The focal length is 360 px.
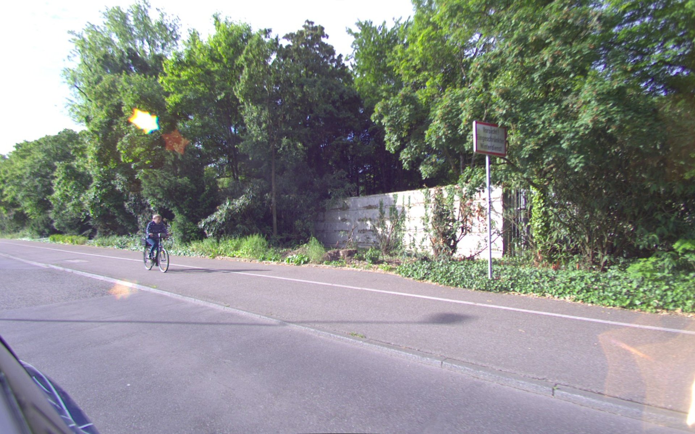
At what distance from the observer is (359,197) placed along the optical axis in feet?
58.7

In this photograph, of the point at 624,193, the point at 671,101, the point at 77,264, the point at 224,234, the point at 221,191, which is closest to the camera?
the point at 671,101

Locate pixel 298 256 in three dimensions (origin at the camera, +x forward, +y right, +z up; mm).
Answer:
(10222, -1232, -1116)

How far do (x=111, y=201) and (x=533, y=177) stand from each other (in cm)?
2617

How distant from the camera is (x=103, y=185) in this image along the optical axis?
70.8 feet

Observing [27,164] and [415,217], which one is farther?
[27,164]

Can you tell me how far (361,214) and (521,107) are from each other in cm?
1133

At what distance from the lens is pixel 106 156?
22.7 metres

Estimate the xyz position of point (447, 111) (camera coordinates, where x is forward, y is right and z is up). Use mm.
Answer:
(7377, 2162, 2061)

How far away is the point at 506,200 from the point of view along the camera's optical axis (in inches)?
476

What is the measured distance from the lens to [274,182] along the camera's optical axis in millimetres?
18530

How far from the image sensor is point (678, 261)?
5794mm

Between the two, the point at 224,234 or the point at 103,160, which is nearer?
the point at 224,234

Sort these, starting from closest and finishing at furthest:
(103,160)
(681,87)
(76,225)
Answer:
(681,87) → (103,160) → (76,225)

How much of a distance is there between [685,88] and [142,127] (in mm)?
21862

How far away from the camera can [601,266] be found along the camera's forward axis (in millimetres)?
5949

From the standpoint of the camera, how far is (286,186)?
19.0m

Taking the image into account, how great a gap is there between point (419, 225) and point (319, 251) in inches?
216

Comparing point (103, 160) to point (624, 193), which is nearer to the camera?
point (624, 193)

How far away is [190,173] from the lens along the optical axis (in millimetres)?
17285

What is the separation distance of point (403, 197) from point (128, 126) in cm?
1554

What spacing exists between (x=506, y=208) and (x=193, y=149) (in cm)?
1414

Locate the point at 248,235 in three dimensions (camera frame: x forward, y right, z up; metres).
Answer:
(13.87, -3.59, -0.73)
